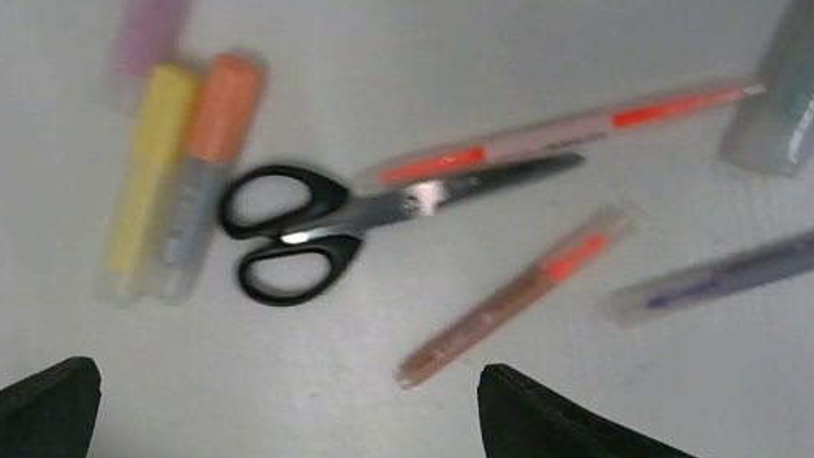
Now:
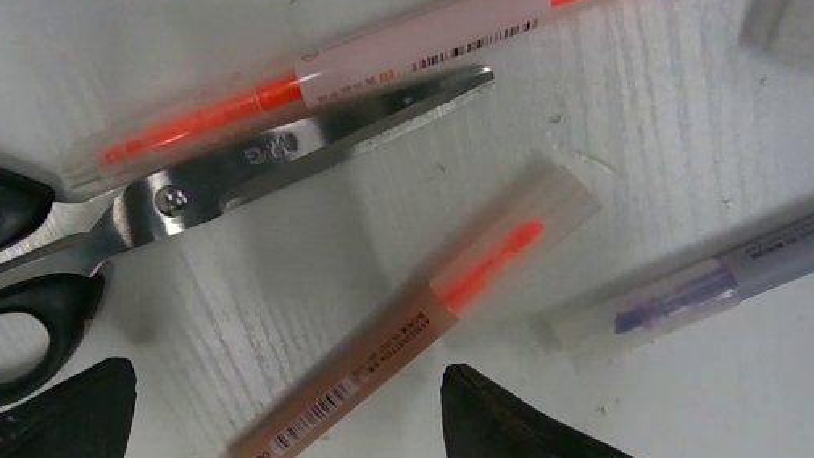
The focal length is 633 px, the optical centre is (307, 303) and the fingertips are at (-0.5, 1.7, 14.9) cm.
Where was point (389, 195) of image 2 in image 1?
[523, 214]
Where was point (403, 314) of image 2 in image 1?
[524, 279]
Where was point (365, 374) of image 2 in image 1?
[497, 311]
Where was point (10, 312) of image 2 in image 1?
[312, 251]
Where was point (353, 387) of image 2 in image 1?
[489, 318]
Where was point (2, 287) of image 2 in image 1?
[312, 238]
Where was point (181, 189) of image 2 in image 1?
[415, 197]
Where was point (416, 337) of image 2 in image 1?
[529, 293]
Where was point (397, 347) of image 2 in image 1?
[518, 297]
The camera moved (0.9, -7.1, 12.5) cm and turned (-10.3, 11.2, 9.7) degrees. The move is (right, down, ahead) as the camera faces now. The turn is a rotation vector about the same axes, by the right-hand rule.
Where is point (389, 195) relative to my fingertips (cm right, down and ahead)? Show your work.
Match in image 1: (523, 214)
Lens distortion: small
Corrected for the turn = (523, 214) rotated by (10.3, -11.2, -9.7) degrees = (371, 75)
Shift in y = 75 - 195 = -120 px
Pixels from centre = 75 - 303 = -228 px
Depth = (focal length · move down - pixels from centre · move ahead) / shift = (633 · (-7.1) - (-228) · 12.5) / (-120) = (-4494.3 - (-2850)) / (-120) = -1644.3 / (-120) = 13.7 cm
Right of the camera = (x - centre x) · depth / focal length = (389 - 307) · 13.7 / 633 = 1.8 cm
Down from the camera = (y - centre y) · depth / focal length = (195 - 303) · 13.7 / 633 = -2.3 cm
From the fingertips = (right, down, depth) - fingertips = (1.8, -2.3, 13.7) - (-0.5, 1.7, 14.9) = (2.3, -4.0, -1.2) cm
Is that point where the fingertips would close? no
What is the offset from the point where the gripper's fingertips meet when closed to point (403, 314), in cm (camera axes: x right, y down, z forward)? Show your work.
Match in image 1: (524, 279)
Lens distortion: small
Corrected for the turn = (524, 279) rotated by (10.3, -11.2, -9.7) degrees = (381, 141)
Shift in y = 141 - 314 = -173 px
Pixels from centre = 141 - 303 = -162 px
Depth = (focal length · move down - pixels from centre · move ahead) / shift = (633 · (-7.1) - (-162) · 12.5) / (-173) = (-4494.3 - (-2025)) / (-173) = -2469.3 / (-173) = 14.3 cm
Right of the camera = (x - centre x) · depth / focal length = (403 - 307) · 14.3 / 633 = 2.2 cm
Down from the camera = (y - centre y) · depth / focal length = (314 - 303) · 14.3 / 633 = 0.2 cm
From the fingertips = (right, down, depth) - fingertips = (2.2, 0.2, 14.3) - (-0.5, 1.7, 14.9) = (2.7, -1.5, -0.6) cm
Is that point where the fingertips would close? maybe
